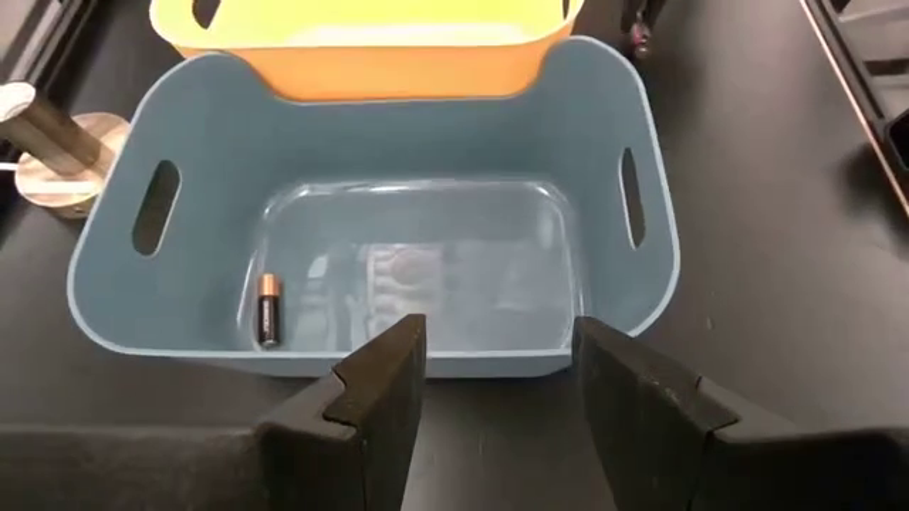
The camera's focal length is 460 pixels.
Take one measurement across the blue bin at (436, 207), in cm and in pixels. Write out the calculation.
True span ≈ 28.1 cm
Opposite edges: (85, 228), (670, 201)
Span in the image = √((670 − 85)² + (228 − 201)²) = 586 px
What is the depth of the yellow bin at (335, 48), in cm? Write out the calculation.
True span ≈ 22.6 cm
Opposite edges: (178, 50), (546, 50)
Span in the image = 546 − 178 = 368 px
Depth = focal length × true span ÷ span in the image = 460 × 22.6 ÷ 368 = 28.2 cm
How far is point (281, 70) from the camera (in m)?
0.289
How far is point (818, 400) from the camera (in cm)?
28.8
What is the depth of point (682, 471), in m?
0.063
